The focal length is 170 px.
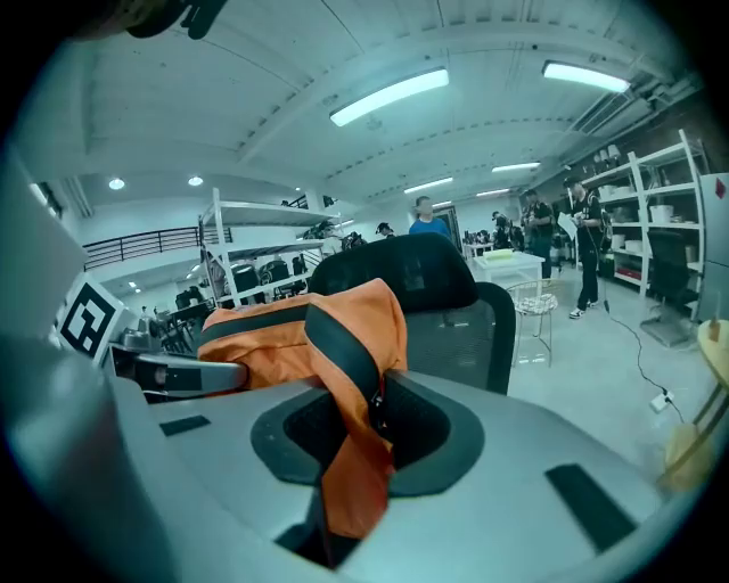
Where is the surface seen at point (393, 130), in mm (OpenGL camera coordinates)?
(378, 2444, -2142)

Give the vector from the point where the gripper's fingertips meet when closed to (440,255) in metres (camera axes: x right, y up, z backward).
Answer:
(0.145, 0.110, -0.210)

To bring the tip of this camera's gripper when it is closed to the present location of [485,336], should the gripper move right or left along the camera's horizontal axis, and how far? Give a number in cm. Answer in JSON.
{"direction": "right", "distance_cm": 26.6}

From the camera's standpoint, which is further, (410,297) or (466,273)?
(410,297)

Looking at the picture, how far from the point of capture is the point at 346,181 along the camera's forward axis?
12.033 feet

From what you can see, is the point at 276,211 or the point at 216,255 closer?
the point at 216,255

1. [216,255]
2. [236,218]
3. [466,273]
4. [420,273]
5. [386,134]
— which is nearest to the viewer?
[466,273]

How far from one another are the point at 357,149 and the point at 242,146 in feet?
6.120

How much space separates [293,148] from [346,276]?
2952 millimetres

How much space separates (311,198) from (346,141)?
52.53 inches

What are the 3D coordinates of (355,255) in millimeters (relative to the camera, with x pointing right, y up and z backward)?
(-32, 70, -401)

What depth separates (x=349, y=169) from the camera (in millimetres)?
3223

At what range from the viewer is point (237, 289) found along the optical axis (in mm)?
1393

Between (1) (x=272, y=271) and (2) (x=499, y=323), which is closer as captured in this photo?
(2) (x=499, y=323)

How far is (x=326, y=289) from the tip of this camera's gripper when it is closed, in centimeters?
28.9

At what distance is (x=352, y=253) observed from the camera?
40.4 cm

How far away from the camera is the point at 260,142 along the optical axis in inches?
59.86

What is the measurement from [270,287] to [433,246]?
69.03 inches

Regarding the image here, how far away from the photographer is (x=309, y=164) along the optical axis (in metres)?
2.706

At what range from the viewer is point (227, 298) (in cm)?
140.5

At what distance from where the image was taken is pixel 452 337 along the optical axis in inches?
14.15

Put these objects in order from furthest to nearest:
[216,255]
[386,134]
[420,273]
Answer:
[386,134]
[216,255]
[420,273]

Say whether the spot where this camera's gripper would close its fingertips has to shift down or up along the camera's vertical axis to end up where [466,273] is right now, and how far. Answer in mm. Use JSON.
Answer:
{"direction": "up", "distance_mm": 74}

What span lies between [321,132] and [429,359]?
9.676ft

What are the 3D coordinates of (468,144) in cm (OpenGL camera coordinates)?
(193.7, 276.1, -249.5)

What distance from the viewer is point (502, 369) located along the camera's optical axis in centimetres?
30.8

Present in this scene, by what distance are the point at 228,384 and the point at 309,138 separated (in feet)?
9.912
